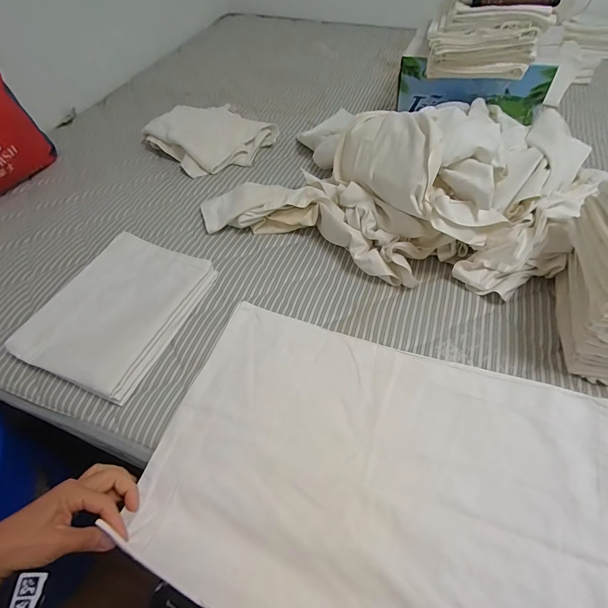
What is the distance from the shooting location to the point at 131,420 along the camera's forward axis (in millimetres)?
508

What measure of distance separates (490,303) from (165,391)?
1.775ft

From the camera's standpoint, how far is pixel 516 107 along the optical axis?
82.6cm

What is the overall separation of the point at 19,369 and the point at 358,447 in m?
0.53

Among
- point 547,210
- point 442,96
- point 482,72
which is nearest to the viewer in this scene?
point 547,210

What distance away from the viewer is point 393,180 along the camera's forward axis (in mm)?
592

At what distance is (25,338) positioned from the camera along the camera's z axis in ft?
1.82

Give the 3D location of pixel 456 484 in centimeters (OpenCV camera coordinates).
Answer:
(19.1, 22.6, 44.2)

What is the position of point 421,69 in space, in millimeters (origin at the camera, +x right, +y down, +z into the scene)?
(279, -554, 839)

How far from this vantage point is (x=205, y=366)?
548 millimetres

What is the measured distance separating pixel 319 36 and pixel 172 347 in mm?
1386

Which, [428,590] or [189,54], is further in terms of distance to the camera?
[189,54]

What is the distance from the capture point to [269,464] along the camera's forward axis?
0.46m

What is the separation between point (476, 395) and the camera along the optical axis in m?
0.50

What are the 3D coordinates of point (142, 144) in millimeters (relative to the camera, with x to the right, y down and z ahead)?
(-433, -427, 950)

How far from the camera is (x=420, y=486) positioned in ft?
1.46

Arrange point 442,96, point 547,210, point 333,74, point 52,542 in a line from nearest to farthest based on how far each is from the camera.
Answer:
point 52,542 < point 547,210 < point 442,96 < point 333,74

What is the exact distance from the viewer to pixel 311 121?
41.00 inches

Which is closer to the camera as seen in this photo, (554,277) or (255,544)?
(255,544)

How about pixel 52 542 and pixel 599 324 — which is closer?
pixel 52 542

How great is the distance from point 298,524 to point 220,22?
1.90m

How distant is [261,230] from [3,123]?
1.958 ft

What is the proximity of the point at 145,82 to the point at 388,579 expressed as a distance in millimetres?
1491
